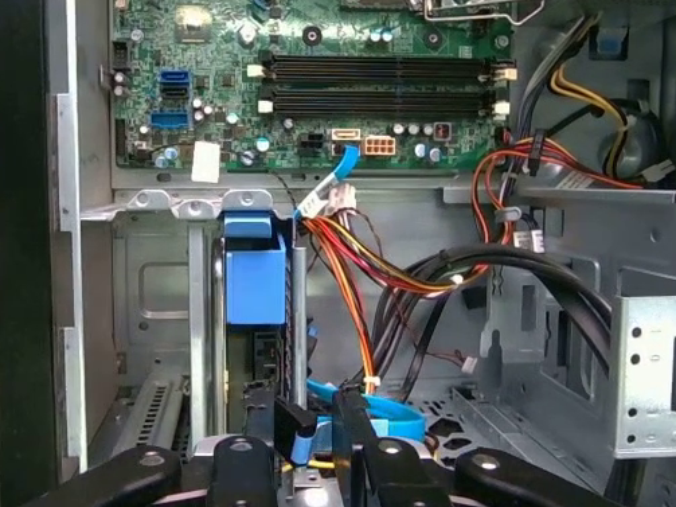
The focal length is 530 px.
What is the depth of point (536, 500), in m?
0.092
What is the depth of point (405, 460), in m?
0.105
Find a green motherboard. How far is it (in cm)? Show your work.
Pixel: (270, 34)
Opposite edges: (113, 29), (510, 29)
Apparent size = 510 - 113 = 397 px
True size ≈ 24.4 cm
Depth = focal length * true size / apparent size = 530 * 24.4 / 397 = 32.6 cm
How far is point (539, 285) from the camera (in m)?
0.297
